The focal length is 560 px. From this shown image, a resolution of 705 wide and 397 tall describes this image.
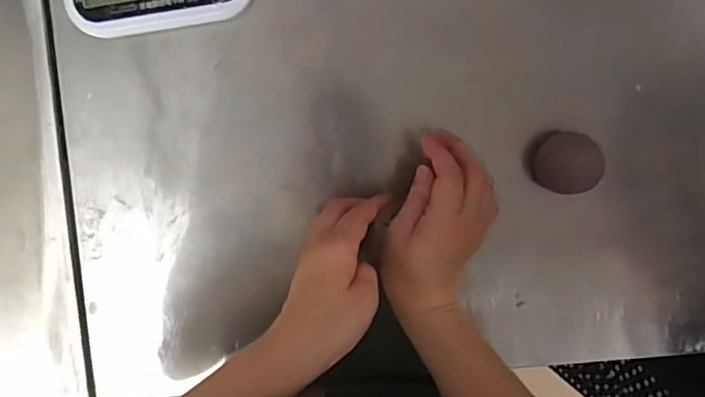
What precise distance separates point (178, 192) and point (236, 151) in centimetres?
6.0

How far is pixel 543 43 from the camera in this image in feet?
1.516

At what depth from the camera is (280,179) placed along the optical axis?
477mm

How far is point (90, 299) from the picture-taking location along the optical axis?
1.593 feet

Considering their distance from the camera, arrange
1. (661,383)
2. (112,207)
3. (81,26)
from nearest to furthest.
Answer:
(81,26)
(112,207)
(661,383)

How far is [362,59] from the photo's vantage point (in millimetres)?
464

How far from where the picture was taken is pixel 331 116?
0.469 metres

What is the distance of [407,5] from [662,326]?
0.362m

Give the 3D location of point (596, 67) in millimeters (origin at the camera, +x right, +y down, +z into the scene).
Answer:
(201, -109, 461)

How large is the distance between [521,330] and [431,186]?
0.179m

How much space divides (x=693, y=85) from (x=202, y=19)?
1.357 ft

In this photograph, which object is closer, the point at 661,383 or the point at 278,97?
the point at 278,97

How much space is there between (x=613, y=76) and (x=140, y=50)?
0.389 metres

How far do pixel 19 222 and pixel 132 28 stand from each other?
18.9cm

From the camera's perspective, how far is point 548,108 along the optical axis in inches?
18.60

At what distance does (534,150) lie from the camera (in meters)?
0.478

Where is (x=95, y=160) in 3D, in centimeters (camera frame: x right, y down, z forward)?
(-21.7, -3.3, 46.9)

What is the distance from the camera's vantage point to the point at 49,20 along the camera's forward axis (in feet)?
1.446

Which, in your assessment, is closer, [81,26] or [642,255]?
[81,26]

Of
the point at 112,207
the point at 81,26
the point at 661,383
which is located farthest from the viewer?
the point at 661,383

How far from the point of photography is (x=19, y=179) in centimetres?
46.0

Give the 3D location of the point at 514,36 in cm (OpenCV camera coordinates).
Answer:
(13.6, -13.6, 46.5)
